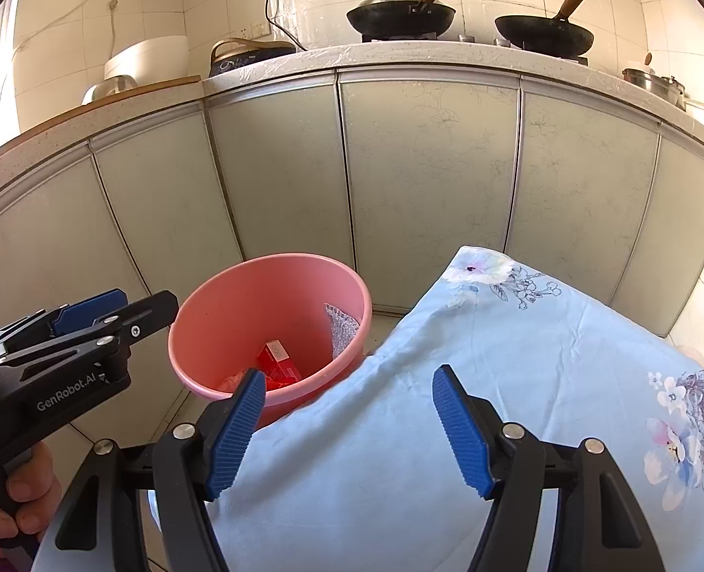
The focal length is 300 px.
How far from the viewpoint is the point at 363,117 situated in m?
0.60

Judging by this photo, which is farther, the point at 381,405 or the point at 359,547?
the point at 381,405

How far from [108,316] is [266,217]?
30.32 inches

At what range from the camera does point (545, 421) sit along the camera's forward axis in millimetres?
187

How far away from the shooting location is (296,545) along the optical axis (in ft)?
0.45

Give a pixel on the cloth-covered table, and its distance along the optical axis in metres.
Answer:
(520, 361), 0.236 metres

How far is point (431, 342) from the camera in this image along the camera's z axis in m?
0.26

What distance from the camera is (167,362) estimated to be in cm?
65.1

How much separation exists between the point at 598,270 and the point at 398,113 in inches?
26.01

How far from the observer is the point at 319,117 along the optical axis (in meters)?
0.62

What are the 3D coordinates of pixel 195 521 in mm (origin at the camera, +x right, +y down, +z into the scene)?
(-32, 48, 41)

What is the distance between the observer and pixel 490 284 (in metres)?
0.30

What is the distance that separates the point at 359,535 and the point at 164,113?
0.82 meters

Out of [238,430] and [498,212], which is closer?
[238,430]

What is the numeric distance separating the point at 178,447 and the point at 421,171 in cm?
68.2

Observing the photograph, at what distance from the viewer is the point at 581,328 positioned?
249 mm

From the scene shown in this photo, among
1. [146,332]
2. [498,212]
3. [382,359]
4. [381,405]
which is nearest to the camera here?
[146,332]

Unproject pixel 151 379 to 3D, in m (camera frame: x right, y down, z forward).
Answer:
(-0.492, 0.228, 0.597)
